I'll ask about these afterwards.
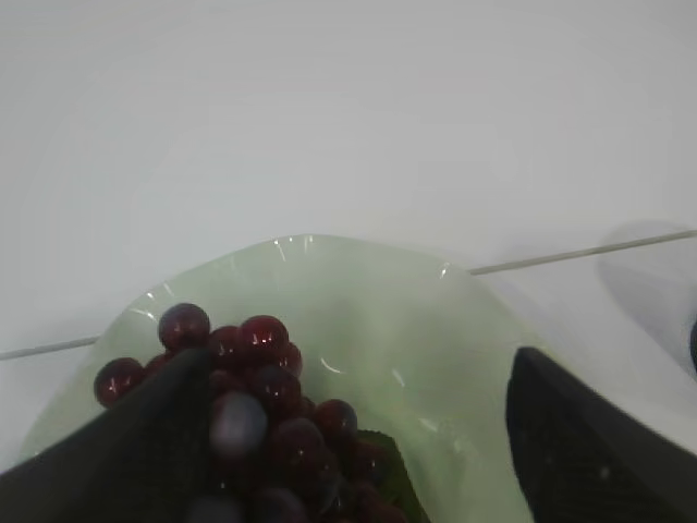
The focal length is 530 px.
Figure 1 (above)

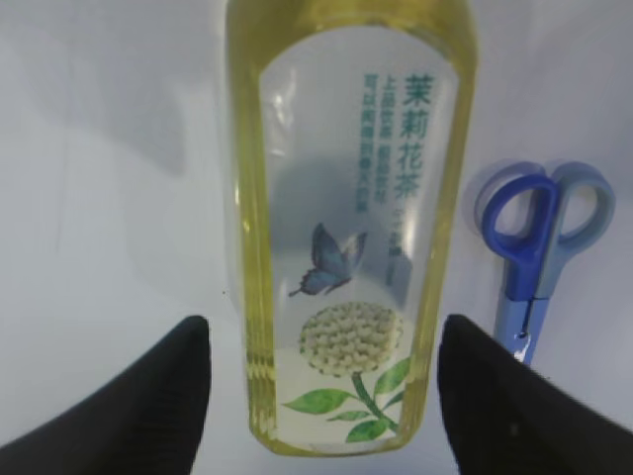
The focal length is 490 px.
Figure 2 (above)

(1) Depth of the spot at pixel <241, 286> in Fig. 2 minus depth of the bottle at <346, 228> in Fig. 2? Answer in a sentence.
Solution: The gap is 3.0 inches.
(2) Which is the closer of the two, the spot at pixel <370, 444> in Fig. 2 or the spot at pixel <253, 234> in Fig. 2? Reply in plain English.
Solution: The spot at pixel <253, 234> in Fig. 2, by the look of it.
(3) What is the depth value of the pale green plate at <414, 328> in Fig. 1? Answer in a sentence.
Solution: It's about 10.1 inches away.
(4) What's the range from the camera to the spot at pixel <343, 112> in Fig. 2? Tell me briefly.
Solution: 4.1 inches or so.
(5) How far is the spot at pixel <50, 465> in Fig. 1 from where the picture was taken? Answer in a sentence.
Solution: Its depth is about 2.9 inches.
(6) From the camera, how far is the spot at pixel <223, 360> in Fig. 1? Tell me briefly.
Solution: 7.0 inches.
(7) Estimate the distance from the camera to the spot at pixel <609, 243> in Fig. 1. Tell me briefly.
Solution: Maybe 12.2 inches.
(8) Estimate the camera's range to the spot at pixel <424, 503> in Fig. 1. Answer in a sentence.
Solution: The spot at pixel <424, 503> in Fig. 1 sits about 8.7 inches away.
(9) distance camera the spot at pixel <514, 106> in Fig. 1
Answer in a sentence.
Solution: The camera is 15.0 inches from the spot at pixel <514, 106> in Fig. 1.
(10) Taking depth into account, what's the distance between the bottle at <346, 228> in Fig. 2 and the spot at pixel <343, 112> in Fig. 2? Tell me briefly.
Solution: About 1.1 inches, straight-line.
